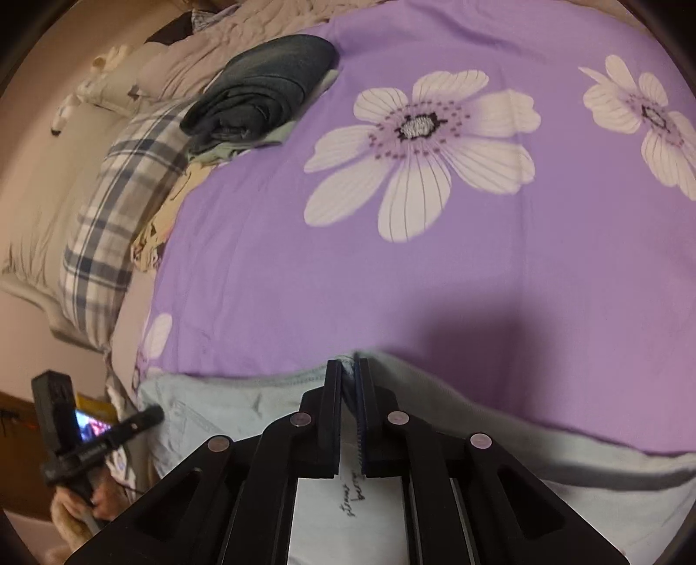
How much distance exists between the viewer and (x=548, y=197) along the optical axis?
5.52 inches

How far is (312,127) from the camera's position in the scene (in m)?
0.287

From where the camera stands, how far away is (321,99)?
30.3 cm

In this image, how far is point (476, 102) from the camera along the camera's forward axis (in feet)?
0.631

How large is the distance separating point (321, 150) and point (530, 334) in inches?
10.40

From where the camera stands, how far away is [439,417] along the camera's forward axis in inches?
4.96

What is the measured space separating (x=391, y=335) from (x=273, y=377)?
93mm

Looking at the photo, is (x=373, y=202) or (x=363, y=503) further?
(x=373, y=202)

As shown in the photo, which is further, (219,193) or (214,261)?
(219,193)

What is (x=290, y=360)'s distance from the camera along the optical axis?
7.57 inches

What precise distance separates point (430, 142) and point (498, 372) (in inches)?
7.66

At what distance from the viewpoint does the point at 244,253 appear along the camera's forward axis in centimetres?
25.5

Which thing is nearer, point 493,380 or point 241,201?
point 493,380

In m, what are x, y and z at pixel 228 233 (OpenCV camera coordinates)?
(-0.137, -0.075, 0.281)

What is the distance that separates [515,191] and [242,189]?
0.300 meters

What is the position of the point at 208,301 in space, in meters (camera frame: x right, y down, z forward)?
(-0.150, 0.004, 0.261)

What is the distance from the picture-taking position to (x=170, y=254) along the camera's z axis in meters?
0.318
